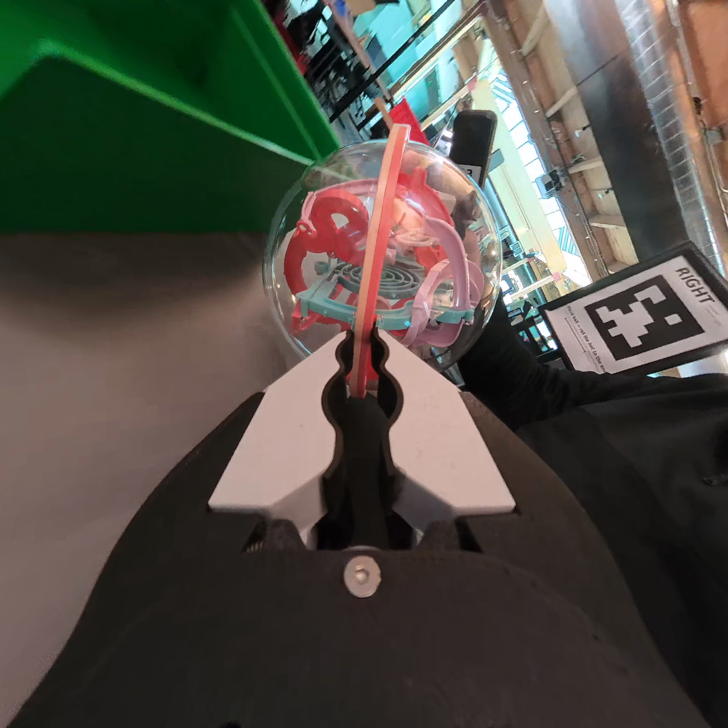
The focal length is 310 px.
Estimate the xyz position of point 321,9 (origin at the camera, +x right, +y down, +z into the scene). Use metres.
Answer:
(-0.373, -3.122, 2.691)

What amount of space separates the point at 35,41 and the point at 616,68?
4751 mm

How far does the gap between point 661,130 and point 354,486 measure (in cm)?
439.4

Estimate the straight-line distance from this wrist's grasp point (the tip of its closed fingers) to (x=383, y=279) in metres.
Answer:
0.029

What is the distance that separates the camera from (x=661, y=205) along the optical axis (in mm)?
3272

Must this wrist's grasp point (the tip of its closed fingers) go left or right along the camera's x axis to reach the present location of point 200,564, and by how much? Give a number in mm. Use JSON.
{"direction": "left", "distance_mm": 29}

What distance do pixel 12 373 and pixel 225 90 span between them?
352mm

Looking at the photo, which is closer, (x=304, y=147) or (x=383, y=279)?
(x=383, y=279)

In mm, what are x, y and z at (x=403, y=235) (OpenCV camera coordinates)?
(20, -64, 153)

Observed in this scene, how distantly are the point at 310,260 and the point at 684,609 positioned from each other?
283mm

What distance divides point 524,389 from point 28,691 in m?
0.531

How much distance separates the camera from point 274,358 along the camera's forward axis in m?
0.253

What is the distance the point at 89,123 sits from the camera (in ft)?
0.350

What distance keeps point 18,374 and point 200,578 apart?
14.2 centimetres

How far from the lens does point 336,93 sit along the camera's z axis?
4.156 metres

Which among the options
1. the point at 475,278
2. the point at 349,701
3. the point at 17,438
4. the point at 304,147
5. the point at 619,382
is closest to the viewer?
the point at 349,701

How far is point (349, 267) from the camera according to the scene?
155 millimetres

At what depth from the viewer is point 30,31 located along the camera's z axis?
193mm

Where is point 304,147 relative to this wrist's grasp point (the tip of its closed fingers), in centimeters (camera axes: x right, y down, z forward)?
(-6.2, -21.1, 16.9)

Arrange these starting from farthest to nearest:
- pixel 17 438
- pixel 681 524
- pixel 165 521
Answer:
pixel 681 524
pixel 17 438
pixel 165 521

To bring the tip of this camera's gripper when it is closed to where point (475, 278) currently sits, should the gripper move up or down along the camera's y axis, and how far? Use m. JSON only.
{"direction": "up", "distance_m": 0.032}

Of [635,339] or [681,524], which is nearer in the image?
[681,524]

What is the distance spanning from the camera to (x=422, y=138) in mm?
1641

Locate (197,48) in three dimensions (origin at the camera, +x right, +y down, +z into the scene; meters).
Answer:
(-0.168, -0.319, 0.309)

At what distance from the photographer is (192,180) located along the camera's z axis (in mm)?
169

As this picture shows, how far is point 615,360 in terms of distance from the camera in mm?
680

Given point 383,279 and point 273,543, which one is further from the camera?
point 383,279
